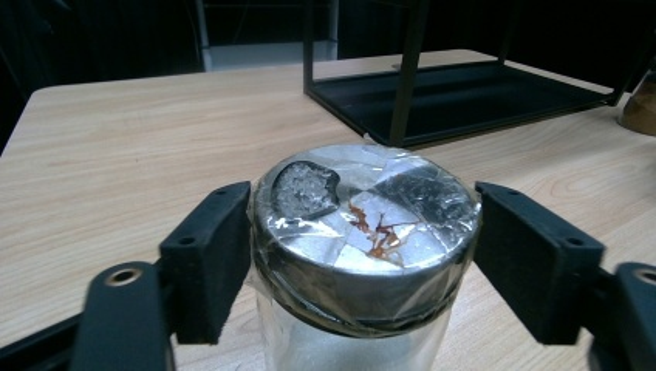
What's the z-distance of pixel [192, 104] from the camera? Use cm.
35.6 centimetres from the camera.
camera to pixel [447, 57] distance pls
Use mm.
Approximately 599 millimetres.
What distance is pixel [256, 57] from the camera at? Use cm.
Somewhere near 168.2 centimetres.
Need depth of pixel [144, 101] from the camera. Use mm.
It's about 356 millimetres away.
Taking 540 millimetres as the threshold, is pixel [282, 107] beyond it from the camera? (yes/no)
No
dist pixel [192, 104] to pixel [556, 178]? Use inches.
Around 13.5 inches, point to point.
